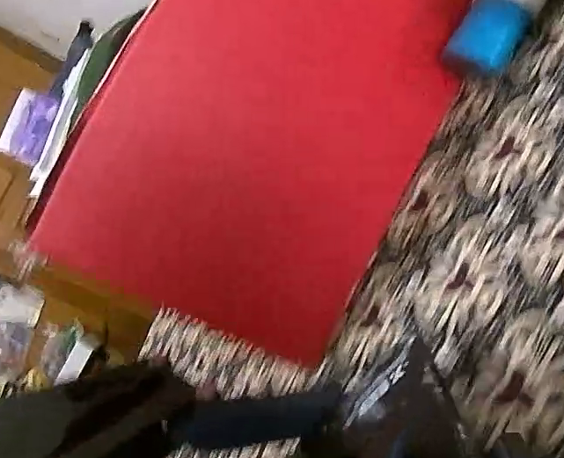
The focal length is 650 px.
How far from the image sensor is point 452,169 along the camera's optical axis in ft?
0.800

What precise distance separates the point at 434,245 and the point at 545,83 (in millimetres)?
72

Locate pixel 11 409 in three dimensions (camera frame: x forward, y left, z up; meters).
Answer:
(0.199, 0.092, -0.056)

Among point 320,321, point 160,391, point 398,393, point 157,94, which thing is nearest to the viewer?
point 398,393

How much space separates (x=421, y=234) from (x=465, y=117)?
0.174ft

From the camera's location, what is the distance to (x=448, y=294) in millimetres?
211

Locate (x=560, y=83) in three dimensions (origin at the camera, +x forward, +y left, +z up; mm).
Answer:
(209, -94, 52)

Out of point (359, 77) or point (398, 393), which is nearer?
point (398, 393)

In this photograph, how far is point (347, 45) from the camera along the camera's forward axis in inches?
10.14

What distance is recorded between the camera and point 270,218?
255mm

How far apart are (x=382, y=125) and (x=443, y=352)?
10.6cm

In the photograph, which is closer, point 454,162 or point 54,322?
point 454,162

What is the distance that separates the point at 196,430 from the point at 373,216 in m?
0.117

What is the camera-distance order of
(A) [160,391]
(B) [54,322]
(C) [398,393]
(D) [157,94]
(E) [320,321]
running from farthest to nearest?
(B) [54,322] → (E) [320,321] → (D) [157,94] → (A) [160,391] → (C) [398,393]

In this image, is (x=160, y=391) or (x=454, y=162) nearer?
(x=160, y=391)

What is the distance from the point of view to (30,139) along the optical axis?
142.9 cm

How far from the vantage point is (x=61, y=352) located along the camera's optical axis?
2.640 metres

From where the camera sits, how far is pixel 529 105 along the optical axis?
22.0cm

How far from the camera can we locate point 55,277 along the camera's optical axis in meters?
2.682

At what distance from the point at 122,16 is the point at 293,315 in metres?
1.766

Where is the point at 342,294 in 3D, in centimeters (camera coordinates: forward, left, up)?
(26.8, -2.5, -2.7)

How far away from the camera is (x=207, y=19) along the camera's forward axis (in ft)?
0.782

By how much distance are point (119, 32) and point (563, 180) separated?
0.941m
